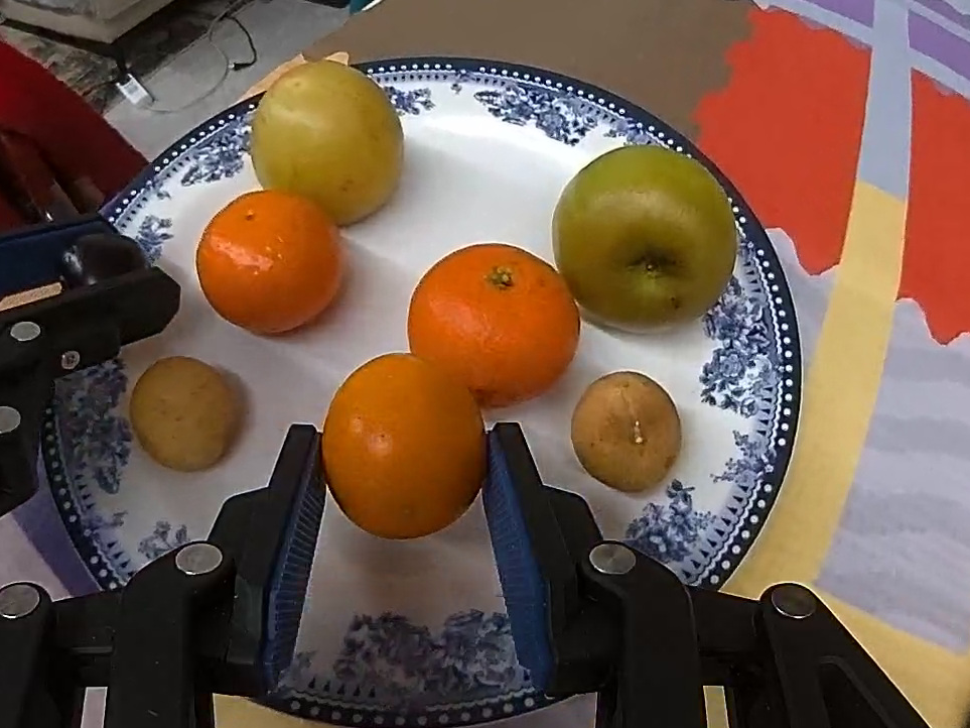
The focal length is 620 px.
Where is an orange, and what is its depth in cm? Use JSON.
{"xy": [402, 446], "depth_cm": 10.0}
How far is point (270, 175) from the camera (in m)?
0.178
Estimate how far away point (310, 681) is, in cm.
10.9
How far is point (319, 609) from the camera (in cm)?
12.2
